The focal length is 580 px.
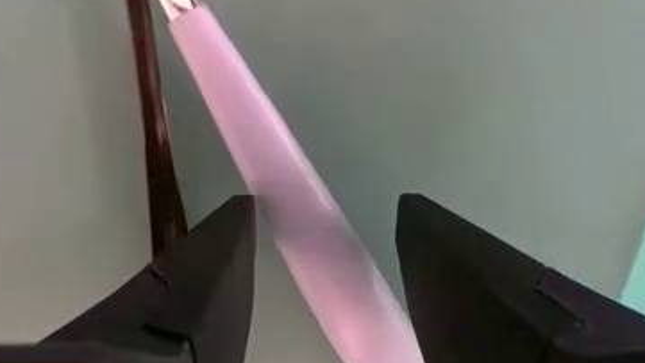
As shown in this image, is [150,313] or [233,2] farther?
[233,2]

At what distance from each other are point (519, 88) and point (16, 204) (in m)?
0.108

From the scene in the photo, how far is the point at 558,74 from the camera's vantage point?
0.129 m

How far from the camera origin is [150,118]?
0.383 feet

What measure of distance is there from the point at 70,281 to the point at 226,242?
5.2cm

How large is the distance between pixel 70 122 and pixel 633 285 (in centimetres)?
12.7

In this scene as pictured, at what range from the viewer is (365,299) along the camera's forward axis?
10.9 centimetres

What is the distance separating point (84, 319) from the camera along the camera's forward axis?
0.213 feet

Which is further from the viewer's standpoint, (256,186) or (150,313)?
(256,186)

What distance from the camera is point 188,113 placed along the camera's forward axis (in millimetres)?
118

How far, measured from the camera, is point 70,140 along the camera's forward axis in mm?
115

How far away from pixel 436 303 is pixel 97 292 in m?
0.070

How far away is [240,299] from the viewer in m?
0.090

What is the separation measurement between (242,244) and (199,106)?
0.130 feet

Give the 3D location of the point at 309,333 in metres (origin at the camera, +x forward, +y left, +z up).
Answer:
(0.127, 0.003, -0.032)

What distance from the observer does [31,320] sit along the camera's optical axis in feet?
0.388

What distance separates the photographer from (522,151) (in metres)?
0.129

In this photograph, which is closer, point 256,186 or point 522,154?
point 256,186

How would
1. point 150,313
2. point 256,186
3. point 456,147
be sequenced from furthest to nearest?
point 456,147 > point 256,186 > point 150,313

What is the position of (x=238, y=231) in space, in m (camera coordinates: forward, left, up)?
(0.090, 0.013, -0.008)

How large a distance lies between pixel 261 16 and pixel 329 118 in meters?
0.025

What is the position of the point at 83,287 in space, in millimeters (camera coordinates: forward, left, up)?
(119, 49, -22)

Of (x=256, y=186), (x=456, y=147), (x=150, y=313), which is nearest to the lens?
(x=150, y=313)
